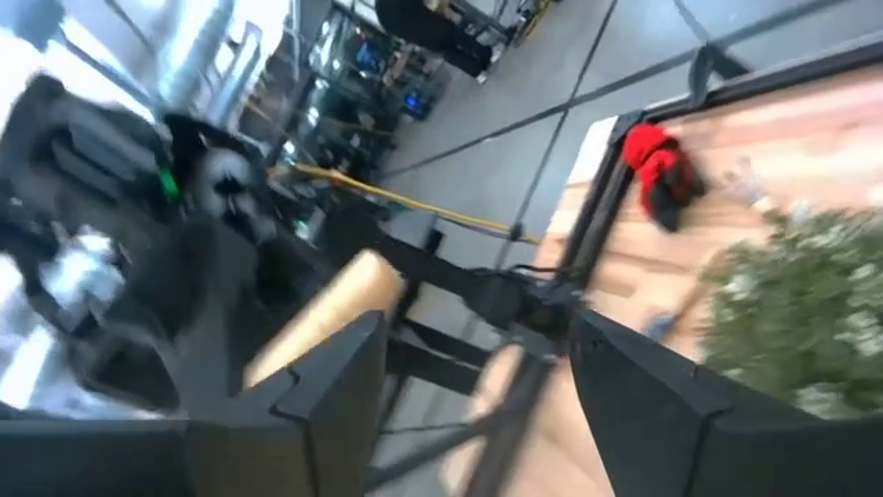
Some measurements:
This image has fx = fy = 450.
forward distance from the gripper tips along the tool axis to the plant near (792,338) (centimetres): 9.7
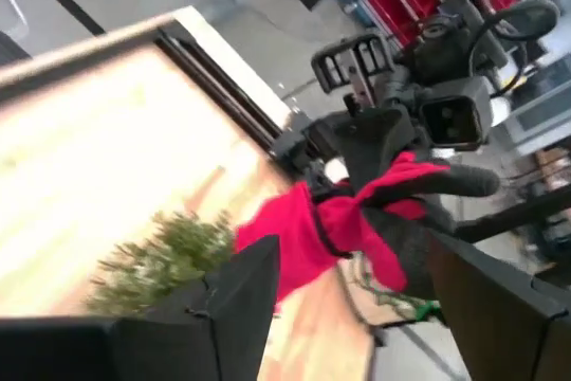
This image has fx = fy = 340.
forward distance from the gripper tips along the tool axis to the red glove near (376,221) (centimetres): 7.7
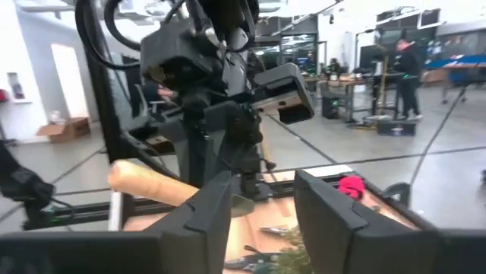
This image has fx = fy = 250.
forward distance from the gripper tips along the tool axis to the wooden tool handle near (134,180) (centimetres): 2.5
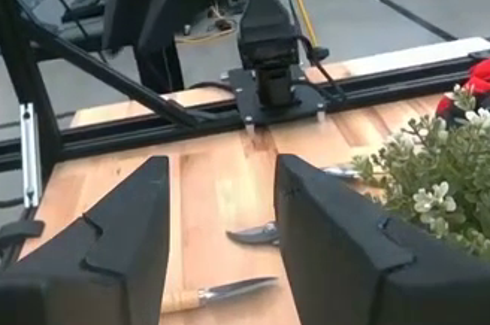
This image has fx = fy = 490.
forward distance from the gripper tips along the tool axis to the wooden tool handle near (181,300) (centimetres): 26.6
